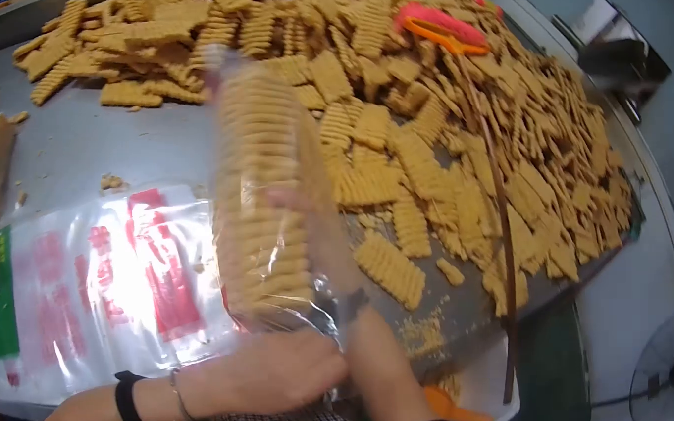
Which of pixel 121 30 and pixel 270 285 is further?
pixel 121 30

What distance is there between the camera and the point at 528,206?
2.604 feet

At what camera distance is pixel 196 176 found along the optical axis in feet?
1.69

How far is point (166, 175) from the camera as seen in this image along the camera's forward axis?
19.88 inches

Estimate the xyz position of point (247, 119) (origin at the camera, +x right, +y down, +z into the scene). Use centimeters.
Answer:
(-10.6, -11.2, 35.0)

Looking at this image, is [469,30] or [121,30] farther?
[469,30]

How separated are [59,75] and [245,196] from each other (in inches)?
28.85

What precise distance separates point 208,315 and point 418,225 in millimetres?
446

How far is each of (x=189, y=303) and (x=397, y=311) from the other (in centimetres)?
36.6

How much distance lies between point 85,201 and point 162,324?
277 mm

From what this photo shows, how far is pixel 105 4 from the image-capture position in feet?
1.72

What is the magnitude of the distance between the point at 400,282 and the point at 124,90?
2.402 ft

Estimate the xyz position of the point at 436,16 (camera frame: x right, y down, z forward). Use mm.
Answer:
(305, -551, 718)

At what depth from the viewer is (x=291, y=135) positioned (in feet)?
1.25

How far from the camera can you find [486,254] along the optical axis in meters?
0.67

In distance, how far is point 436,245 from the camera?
0.66 metres

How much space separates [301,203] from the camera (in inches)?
13.88

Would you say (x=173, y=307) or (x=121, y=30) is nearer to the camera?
(x=173, y=307)

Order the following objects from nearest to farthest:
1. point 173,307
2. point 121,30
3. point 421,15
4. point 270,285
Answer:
point 270,285, point 173,307, point 121,30, point 421,15

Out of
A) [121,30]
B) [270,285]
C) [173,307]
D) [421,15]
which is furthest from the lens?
[421,15]

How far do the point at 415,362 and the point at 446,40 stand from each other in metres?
0.81

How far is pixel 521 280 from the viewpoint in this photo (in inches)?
26.00

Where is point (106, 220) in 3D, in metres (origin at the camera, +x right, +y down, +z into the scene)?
(-0.388, 0.016, 0.412)
